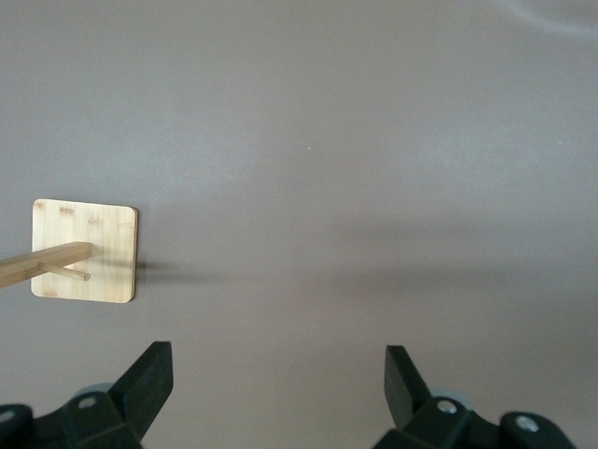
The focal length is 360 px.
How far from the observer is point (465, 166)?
0.61 metres

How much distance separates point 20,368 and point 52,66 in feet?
1.63

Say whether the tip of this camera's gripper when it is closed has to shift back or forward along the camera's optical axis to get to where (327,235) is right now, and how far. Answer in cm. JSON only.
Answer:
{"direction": "forward", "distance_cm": 44.9}

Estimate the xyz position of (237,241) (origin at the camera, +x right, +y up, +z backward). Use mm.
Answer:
(-107, -22, -606)

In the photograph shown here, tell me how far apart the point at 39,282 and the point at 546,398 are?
2.992 feet

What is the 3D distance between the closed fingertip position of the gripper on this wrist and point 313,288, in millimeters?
459

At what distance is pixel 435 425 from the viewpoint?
0.326 ft

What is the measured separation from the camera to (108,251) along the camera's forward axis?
58.5 cm

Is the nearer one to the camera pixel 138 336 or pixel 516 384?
pixel 138 336

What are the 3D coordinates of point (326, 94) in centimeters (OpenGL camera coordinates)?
(4.0, 21.8, -58.9)

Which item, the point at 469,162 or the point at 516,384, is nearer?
the point at 469,162

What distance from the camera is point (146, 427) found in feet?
0.42

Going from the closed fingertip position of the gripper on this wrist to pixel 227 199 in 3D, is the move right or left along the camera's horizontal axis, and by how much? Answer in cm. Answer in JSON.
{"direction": "left", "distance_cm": 11.2}

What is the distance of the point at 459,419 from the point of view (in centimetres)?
10.0

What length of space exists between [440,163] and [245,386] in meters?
0.51

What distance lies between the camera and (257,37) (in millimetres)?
574

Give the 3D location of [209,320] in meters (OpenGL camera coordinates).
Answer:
(-0.157, -0.156, -0.617)

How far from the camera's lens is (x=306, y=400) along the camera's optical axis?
25.23 inches

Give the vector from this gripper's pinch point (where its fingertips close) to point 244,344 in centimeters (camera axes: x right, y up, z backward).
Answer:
(-8.9, -13.8, -46.0)

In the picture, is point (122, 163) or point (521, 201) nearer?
point (122, 163)

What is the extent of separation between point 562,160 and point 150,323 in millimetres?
762

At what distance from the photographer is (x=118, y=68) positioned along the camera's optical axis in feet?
1.86

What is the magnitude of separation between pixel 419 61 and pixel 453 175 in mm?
197

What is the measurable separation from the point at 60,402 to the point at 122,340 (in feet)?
0.51

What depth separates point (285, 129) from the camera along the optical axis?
59.1 cm
